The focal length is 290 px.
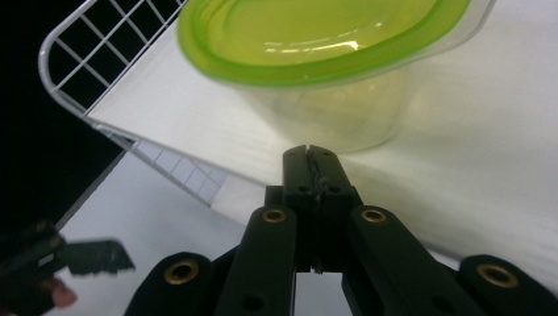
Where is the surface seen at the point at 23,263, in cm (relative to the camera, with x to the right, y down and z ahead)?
(-15.0, 6.2, 16.7)

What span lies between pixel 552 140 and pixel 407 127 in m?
0.055

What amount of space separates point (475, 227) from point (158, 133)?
0.167 meters

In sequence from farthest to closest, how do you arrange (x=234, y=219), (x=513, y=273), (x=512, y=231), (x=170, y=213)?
(x=170, y=213) > (x=234, y=219) > (x=512, y=231) > (x=513, y=273)

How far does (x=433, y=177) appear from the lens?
0.098 m

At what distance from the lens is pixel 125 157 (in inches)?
19.43

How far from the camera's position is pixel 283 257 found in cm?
5.8

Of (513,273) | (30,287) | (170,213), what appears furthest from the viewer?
(170,213)

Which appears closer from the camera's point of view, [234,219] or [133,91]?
[133,91]

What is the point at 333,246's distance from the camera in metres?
0.080

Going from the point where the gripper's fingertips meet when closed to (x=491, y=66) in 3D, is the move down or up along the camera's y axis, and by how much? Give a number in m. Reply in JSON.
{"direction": "up", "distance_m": 0.052}

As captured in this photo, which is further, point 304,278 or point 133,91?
point 304,278

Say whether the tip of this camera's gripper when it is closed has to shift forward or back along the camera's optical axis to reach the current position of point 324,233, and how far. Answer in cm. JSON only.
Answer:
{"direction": "back", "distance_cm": 3.3}

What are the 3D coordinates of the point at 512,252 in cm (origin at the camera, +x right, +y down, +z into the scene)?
(6.5, 2.6, 7.9)

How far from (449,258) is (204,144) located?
12.6 centimetres

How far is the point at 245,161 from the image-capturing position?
14.5 centimetres

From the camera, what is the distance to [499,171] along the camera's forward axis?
0.112m

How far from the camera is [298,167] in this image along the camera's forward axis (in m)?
0.092

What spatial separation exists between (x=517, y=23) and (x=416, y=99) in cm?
7.7

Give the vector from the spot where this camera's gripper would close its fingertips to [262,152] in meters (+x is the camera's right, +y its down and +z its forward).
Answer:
(-0.017, -0.009, 0.033)

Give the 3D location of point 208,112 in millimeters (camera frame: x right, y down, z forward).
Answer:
(-43, -28, 175)

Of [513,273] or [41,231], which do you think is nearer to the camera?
[513,273]

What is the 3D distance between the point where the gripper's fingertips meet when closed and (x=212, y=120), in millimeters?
80

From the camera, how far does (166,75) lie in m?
0.212

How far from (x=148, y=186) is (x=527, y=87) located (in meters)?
0.448

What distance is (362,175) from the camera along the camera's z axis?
0.365 feet

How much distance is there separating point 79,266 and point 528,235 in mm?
223
